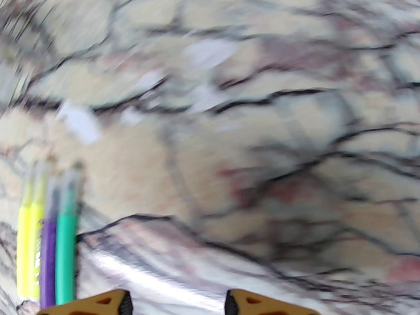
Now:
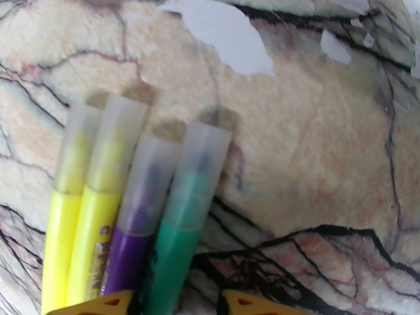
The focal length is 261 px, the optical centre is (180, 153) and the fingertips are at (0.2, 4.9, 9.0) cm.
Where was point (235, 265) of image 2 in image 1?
[97, 239]
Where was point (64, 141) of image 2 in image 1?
[24, 183]
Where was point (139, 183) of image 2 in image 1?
[49, 199]
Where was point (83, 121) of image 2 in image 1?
[31, 173]
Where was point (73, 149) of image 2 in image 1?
[27, 186]
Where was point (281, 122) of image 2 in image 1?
[106, 162]
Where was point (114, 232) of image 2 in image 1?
[43, 222]
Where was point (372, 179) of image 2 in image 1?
[161, 185]
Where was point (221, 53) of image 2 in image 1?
[80, 134]
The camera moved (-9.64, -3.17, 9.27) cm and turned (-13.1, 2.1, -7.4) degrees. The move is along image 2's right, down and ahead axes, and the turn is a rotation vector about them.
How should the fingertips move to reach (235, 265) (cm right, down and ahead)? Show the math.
Same point in image 1: (97, 239)
Lens distortion: too large to triangulate
Depth by eye ≈ 9.5 cm
Right of the camera ≈ 2.2 cm
Down from the camera ≈ 4.5 cm
Offset = (right, down, depth) - fingertips = (2.2, 4.5, 9.5) - (0.2, 4.9, 9.0) = (2.0, -0.4, 0.5) cm
Is that point where the fingertips would close? maybe
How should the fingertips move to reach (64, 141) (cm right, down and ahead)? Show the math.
Same point in image 1: (24, 183)
Lens distortion: too large to triangulate
Depth by eye ≈ 9.5 cm
Right of the camera ≈ -4.6 cm
Down from the camera ≈ -0.5 cm
Offset = (right, down, depth) - fingertips = (-4.6, -0.5, 9.5) - (0.2, 4.9, 9.0) = (-4.8, -5.4, 0.5) cm
Is that point where the fingertips would close? no
